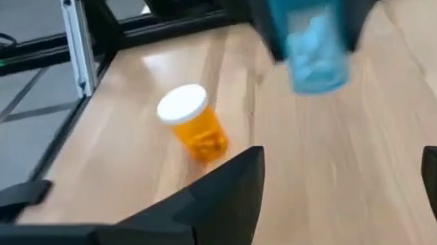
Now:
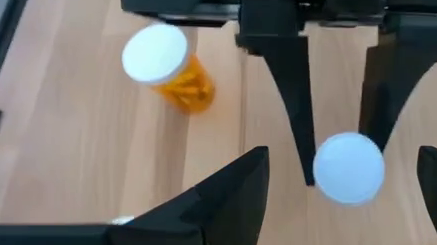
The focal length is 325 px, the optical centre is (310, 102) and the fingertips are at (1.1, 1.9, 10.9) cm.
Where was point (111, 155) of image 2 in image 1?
[138, 203]
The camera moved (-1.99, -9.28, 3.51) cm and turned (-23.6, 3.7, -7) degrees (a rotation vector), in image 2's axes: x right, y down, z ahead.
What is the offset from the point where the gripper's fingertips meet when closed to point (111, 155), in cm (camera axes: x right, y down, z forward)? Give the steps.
Match in image 1: (138, 203)
Lens distortion: small
With the camera's turn undone = (138, 203) rotated by (23.6, -3.7, 7) degrees = (112, 44)
Parallax in y = 44 - 155 = -111 px
Pixels from centre = 44 - 102 = -58 px
Depth = (focal length * move down - pixels from centre * move ahead) / parallax = (325 * (-9.28) - (-58) * 3.51) / (-111) = (-3016 - (-203.58)) / (-111) = -2812.42 / (-111) = 25.3 cm
Right of the camera: about -15.7 cm
Down from the camera: about 4.2 cm
From the fingertips = (right, down, depth) - fingertips = (-15.7, 4.2, 25.3) - (1.1, 1.9, 10.9) = (-16.8, 2.3, 14.4) cm
Between the fingers? no
